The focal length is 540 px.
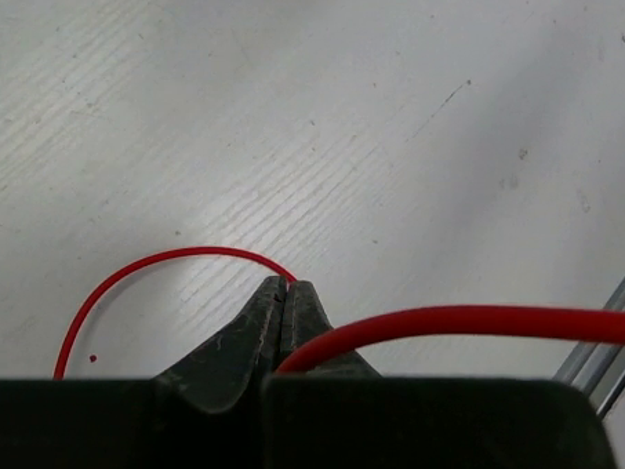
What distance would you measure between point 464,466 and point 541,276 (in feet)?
0.91

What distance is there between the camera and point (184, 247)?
203 millimetres

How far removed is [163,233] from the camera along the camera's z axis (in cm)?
20.0

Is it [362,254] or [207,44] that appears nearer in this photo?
[207,44]

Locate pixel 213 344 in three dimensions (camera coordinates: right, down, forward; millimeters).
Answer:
(-18, 20, 96)

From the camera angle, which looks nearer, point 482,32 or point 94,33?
point 94,33

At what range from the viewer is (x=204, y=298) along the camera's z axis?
0.681 ft

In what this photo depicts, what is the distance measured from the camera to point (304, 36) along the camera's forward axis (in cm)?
21.9

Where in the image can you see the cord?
[526, 324]

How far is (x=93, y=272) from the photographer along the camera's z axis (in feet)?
0.62

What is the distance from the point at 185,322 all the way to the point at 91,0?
119 millimetres

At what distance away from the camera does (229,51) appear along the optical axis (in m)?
0.21

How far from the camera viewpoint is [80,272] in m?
0.19

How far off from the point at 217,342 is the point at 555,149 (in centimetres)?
24.5

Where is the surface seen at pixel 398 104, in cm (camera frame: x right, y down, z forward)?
(3.8, -5.8, 24.1)

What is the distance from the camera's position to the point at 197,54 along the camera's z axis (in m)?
0.20

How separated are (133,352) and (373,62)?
0.15 metres

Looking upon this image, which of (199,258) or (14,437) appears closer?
(14,437)
